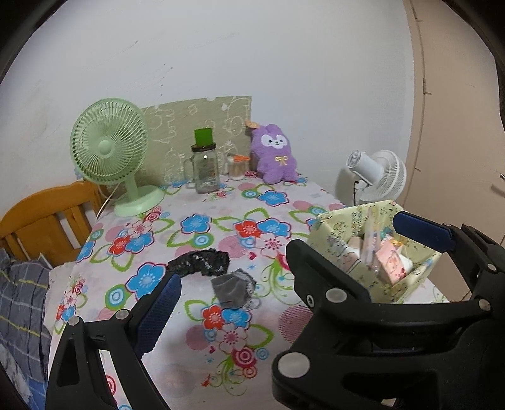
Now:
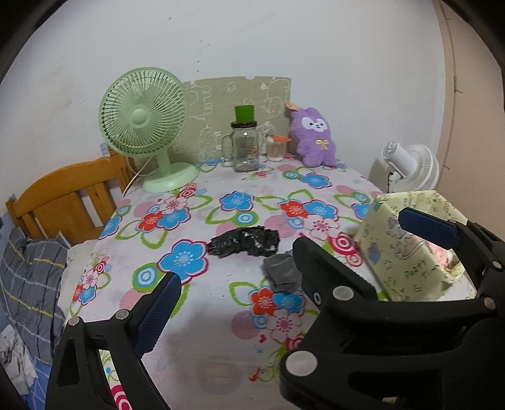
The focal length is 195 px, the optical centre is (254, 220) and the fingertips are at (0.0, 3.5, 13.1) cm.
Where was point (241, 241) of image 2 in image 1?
[193, 263]
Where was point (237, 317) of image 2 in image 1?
[190, 330]
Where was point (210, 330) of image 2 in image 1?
[168, 342]
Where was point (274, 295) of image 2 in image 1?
[223, 311]
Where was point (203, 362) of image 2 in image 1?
[164, 369]
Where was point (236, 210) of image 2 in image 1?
[194, 233]
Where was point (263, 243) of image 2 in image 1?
[213, 265]
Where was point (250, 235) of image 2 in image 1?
[200, 257]
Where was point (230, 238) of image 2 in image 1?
[184, 261]
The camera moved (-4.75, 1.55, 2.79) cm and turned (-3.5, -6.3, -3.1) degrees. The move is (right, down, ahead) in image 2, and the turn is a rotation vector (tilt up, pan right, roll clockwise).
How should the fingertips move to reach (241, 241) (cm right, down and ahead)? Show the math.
Same point in image 1: (193, 263)
Lens distortion: too large to triangulate
Depth: about 27.2 cm
Right of the camera = (x - centre x) * depth / focal length = (241 - 254) * 27.2 / 195 = -1.8 cm
Down from the camera = (y - centre y) * depth / focal length = (241 - 220) * 27.2 / 195 = 2.9 cm
From the fingertips = (right, down, depth) - fingertips = (-1.8, 2.9, 27.2) - (0.0, 3.5, 13.1) = (-1.8, -0.6, 14.1) cm
Would the fingertips close on that exact spot? no
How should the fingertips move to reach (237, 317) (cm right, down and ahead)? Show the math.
Same point in image 1: (190, 330)
Lens distortion: too large to triangulate
Depth: about 20.9 cm
Right of the camera: about -2.0 cm
Down from the camera: about 11.4 cm
From the fingertips = (right, down, depth) - fingertips = (-2.0, 11.4, 20.9) - (0.0, 3.5, 13.1) = (-2.0, 7.9, 7.8) cm
Would the fingertips close on that exact spot? no
